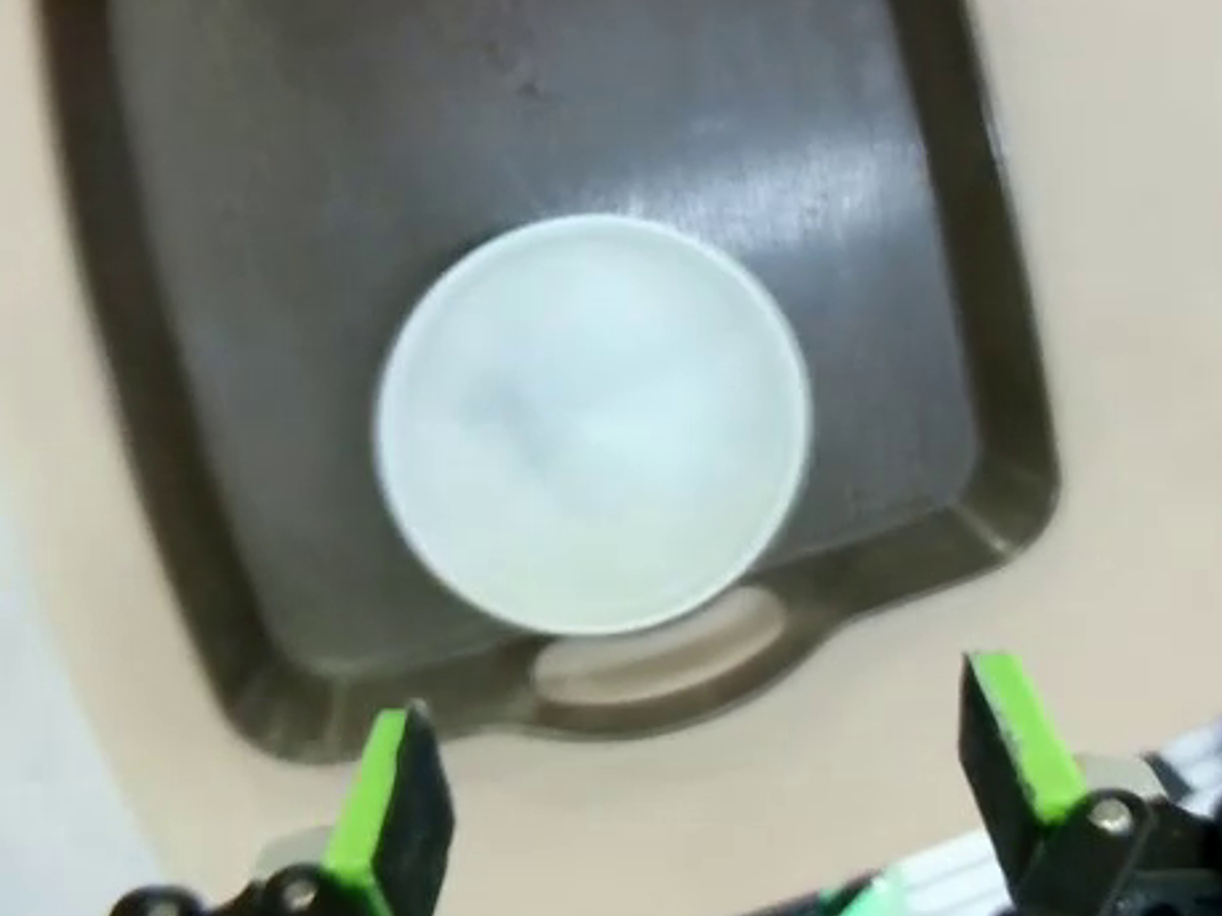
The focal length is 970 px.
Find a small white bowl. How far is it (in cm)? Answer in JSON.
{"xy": [592, 427], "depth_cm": 29.7}
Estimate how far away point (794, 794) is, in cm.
33.0
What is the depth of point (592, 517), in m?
0.29
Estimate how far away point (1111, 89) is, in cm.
32.4
